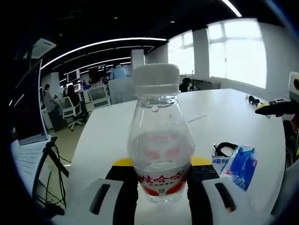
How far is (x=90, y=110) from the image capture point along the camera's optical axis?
2.87 m

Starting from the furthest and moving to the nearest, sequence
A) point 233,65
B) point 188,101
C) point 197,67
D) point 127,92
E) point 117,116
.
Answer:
point 197,67 → point 233,65 → point 127,92 → point 188,101 → point 117,116

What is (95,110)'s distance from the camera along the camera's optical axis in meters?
0.79

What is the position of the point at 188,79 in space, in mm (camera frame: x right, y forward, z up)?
(782, 2472, 977)

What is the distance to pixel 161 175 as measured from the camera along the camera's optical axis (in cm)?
6.5

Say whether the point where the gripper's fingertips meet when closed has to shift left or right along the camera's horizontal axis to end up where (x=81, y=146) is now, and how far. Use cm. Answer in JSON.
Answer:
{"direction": "left", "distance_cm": 35.8}

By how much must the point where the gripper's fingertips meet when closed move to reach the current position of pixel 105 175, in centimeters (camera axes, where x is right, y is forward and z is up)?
(-16.0, 10.5, -13.1)

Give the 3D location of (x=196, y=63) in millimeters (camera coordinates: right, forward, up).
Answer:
(1208, 2728, 1669)

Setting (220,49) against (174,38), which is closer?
(220,49)

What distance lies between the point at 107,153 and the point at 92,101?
2051mm

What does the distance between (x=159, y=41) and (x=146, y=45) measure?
0.82 meters

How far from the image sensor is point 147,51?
5.29 meters

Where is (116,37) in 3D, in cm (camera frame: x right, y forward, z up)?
(-167.0, 271.2, 304.9)

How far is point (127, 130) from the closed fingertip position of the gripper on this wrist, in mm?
375

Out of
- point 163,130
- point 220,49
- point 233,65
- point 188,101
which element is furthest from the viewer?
point 220,49

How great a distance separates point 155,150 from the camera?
0.202ft

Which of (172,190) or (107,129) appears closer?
(172,190)

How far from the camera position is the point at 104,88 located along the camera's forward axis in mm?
1893

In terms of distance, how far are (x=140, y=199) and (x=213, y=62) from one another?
120.79 inches

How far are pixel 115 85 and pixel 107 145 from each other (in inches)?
35.41

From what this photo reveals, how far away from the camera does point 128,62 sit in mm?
5239

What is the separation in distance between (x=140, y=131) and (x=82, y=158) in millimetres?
392

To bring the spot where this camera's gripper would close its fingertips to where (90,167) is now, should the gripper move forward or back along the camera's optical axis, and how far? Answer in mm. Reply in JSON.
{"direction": "forward", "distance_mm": 122}

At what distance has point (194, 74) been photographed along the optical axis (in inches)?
116.95

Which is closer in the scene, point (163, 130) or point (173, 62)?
point (163, 130)

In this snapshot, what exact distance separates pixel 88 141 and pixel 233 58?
2914 mm

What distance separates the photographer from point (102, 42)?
2537 mm
